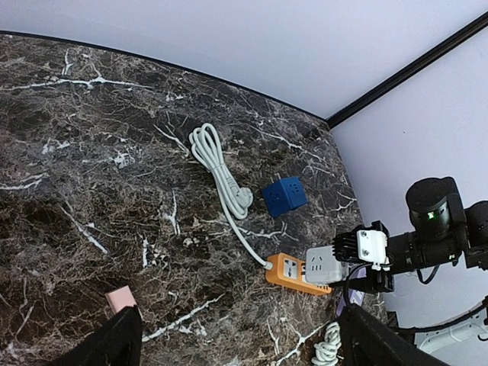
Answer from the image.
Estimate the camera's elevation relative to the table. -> It's 13.6 in up.
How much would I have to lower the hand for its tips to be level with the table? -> The tips are 10.3 in up.
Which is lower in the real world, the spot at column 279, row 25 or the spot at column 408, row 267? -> The spot at column 279, row 25 is lower.
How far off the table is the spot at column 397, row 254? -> Its height is 8.8 in.
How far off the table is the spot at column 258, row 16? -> Its height is 7.1 in.
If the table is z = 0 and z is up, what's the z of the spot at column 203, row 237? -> It's 0.0 in up.
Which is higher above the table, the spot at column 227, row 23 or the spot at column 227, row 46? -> It's the spot at column 227, row 23.
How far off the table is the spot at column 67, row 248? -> Its height is 0.0 in.
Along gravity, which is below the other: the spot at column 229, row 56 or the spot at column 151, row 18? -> It's the spot at column 229, row 56.
